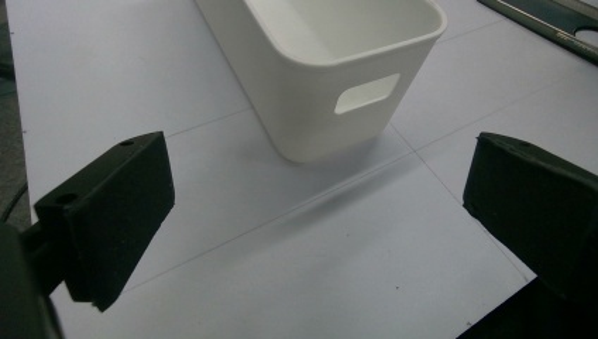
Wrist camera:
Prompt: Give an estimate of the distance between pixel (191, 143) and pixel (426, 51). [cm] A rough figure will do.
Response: Just about 16cm.

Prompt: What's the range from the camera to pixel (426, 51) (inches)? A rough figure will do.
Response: Maybe 6in.

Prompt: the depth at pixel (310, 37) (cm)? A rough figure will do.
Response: It's roughly 29cm from the lens.

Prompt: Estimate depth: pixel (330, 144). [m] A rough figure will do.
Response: Looks like 0.21m.

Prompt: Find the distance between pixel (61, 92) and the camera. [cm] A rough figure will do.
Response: Pixel (61, 92) sits about 24cm away.

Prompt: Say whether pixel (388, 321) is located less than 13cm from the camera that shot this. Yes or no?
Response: no

